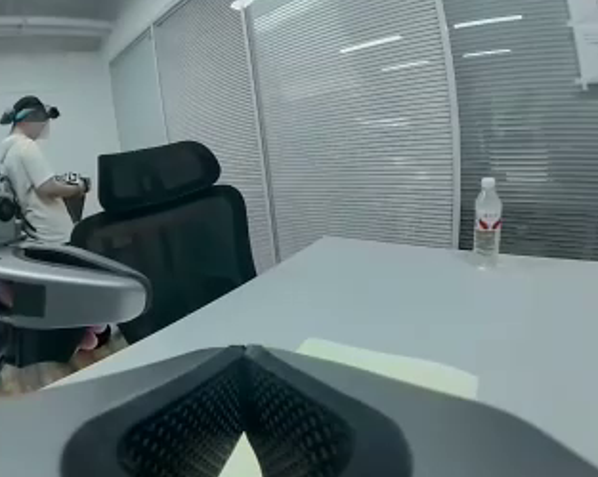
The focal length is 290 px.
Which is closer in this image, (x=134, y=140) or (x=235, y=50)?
(x=235, y=50)

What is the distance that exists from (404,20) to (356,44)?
0.810 ft

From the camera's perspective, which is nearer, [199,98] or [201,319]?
[201,319]

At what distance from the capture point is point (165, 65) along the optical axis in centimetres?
193.3

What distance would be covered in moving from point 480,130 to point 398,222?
545 mm

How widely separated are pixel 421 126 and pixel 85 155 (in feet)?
9.936

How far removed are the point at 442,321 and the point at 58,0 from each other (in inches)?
158.36

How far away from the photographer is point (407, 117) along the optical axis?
1195 millimetres

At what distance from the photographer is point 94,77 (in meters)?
2.385

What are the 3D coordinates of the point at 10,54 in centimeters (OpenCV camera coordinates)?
(-282.4, -181.6, 166.5)

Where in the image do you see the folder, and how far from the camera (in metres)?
(388, 365), 0.375 metres

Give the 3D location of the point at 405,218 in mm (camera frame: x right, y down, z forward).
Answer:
(507, -89, 1356)

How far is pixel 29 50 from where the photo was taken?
5.925 ft

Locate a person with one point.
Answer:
[37, 168]

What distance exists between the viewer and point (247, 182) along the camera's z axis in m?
1.841

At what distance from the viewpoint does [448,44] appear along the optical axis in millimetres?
992

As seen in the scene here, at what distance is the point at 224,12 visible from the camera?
1.489m

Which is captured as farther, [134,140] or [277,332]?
[134,140]

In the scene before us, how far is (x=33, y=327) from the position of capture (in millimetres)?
120
